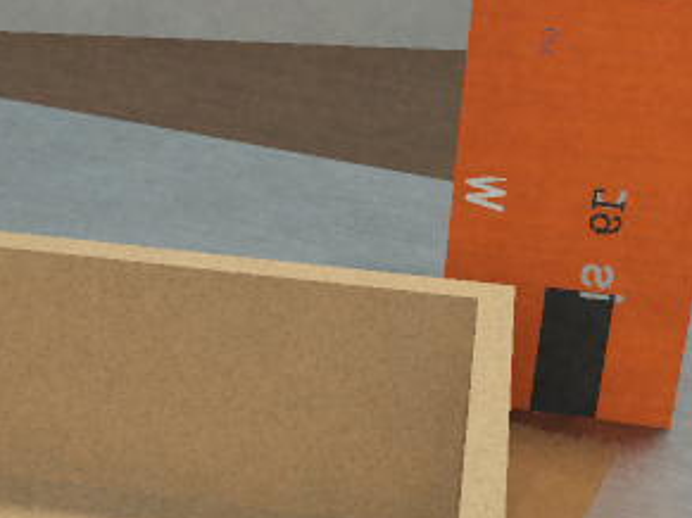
Q: What distance is the box at (607,55) from the camera at (meters)? Round it. Just the number.
A: 0.43
Q: Which has the larger depth value, point (227,241) or point (131,509)?
A: point (227,241)
Q: If I'm looking through this camera, how far away is point (533,207) (meters)? Round it. Just the number.
A: 0.46
Q: how far is the box at (607,55) from point (502,348) in real life
(Unit: meters) Round it. Just the number.
A: 0.11
Q: Distance from camera: which is greater, point (595,272) or point (502,348)?
A: point (595,272)
